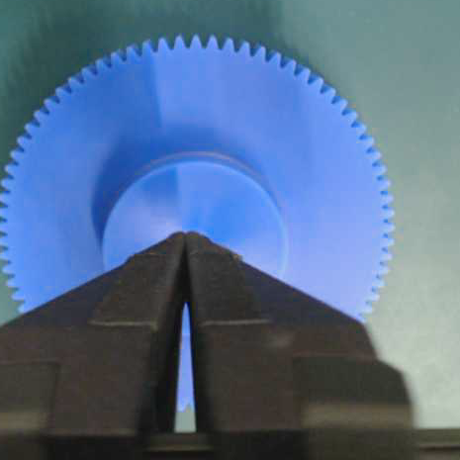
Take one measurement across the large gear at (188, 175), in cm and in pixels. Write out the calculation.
Real size ≈ 11.8 cm
Endpoints: (7, 171), (386, 180)
Apparent size = sqrt((386 - 7)^2 + (180 - 171)^2) = 379 px
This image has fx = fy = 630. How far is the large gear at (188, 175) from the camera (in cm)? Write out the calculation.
Depth = focal length * real size / apparent size = 630 * 11.8 / 379 = 19.6 cm
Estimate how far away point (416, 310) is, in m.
0.223
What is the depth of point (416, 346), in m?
0.228
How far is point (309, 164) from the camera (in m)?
0.194
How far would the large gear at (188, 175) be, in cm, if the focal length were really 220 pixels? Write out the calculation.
Depth = focal length * real size / apparent size = 220 * 11.8 / 379 = 6.8 cm
